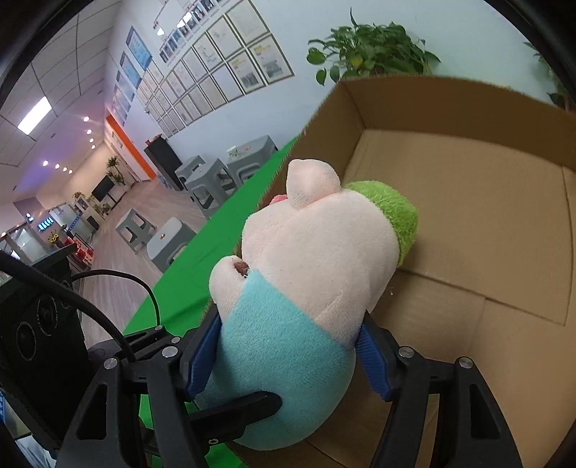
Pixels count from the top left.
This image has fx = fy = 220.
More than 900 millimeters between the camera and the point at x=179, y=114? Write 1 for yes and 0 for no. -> 1
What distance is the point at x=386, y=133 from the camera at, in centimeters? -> 22.9 centimeters
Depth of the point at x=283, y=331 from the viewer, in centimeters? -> 8.8 centimeters
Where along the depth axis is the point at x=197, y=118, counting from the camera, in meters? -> 1.896 meters
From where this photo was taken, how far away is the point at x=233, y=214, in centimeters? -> 43.5 centimeters
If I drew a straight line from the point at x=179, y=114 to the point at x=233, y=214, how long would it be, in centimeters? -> 245.7 centimeters
